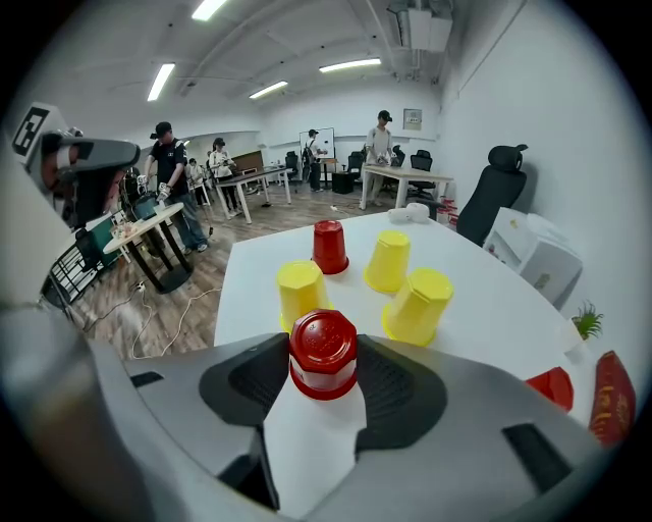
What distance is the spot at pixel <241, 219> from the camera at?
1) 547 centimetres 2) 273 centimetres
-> 2
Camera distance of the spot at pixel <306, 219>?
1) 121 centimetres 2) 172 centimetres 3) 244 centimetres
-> 3
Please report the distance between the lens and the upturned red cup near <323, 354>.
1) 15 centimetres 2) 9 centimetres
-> 2
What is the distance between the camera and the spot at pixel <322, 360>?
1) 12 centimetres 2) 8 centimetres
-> 2
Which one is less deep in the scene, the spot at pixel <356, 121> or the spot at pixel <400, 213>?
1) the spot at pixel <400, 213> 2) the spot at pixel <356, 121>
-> 1
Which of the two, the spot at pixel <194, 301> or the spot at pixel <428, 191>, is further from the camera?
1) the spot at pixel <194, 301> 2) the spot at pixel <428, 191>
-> 2
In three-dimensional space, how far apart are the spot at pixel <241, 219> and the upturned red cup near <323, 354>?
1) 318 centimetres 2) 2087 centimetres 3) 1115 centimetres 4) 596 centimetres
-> 1
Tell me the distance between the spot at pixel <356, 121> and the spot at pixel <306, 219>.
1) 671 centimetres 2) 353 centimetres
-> 2
